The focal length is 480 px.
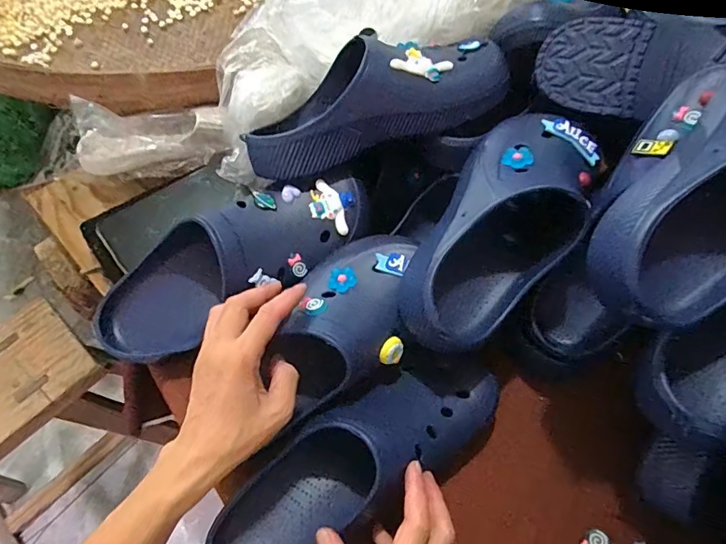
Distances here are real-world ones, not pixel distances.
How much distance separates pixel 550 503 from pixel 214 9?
2.708ft

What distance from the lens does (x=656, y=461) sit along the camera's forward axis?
0.375 m

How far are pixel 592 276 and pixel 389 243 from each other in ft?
0.587

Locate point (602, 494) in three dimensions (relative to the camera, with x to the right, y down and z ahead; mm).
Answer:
(210, 194, 422)

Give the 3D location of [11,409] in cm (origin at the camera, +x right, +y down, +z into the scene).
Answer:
(-45.9, 17.9, 63.0)

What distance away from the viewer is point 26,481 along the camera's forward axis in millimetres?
1084

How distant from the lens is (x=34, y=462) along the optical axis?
1.092 meters

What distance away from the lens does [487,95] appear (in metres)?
0.478

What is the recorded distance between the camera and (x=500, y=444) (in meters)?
0.458

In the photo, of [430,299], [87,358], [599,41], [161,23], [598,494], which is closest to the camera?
[430,299]

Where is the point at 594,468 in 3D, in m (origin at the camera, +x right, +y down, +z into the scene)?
(0.208, 0.177, 0.434)

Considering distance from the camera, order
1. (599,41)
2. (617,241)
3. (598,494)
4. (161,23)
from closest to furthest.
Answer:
1. (617,241)
2. (598,494)
3. (599,41)
4. (161,23)

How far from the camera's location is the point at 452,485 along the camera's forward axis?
438 millimetres

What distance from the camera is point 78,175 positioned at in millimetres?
633

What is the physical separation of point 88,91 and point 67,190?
0.132 meters

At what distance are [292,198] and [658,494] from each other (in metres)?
0.395

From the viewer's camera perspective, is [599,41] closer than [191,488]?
No

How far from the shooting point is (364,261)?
43.2 centimetres

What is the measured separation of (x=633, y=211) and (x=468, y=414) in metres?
0.206

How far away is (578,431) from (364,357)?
22.5cm

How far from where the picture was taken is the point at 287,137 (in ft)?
1.517

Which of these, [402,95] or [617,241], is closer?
[617,241]

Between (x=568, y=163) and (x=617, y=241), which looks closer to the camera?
(x=617, y=241)
